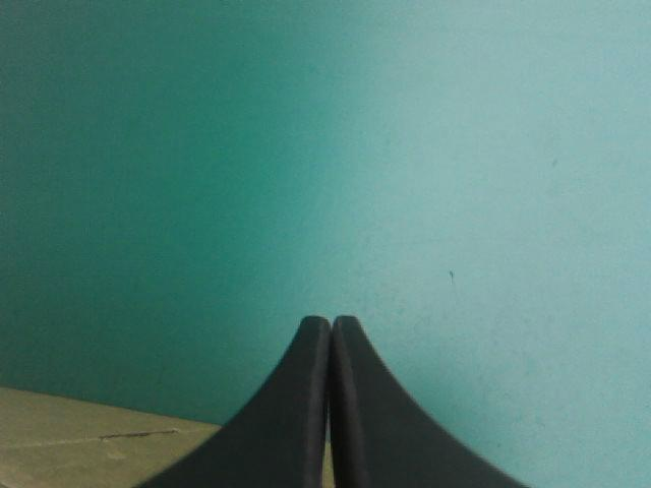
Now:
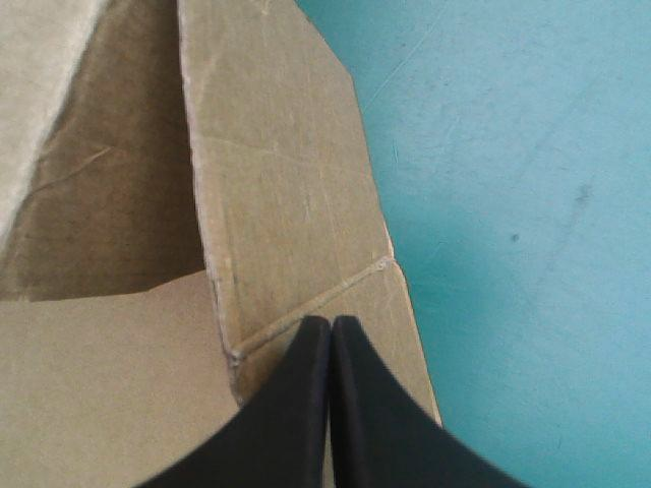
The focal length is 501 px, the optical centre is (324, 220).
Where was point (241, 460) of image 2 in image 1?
on the gripper
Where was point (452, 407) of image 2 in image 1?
out of view
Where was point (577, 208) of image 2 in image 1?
out of view
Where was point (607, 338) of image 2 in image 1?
out of view
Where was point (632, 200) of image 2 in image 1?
out of view
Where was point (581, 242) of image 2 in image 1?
out of view
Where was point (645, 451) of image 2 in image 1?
out of view
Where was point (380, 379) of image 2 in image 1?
on the gripper
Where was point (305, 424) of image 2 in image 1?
on the gripper
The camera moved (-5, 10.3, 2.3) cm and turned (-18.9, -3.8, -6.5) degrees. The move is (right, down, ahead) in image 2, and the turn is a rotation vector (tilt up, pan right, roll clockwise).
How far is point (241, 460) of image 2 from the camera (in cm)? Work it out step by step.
Same point in image 1: it moves with the camera, so can't triangulate
Depth ~ 6.5 cm
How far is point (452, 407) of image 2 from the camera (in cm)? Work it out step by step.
Same point in image 1: out of view, so can't triangulate
Depth ~ 26.1 cm
